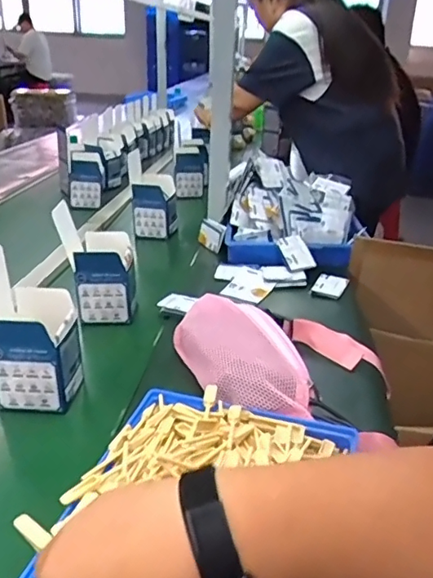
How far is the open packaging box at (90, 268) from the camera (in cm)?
82.9
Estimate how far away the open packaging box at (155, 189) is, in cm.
117.6
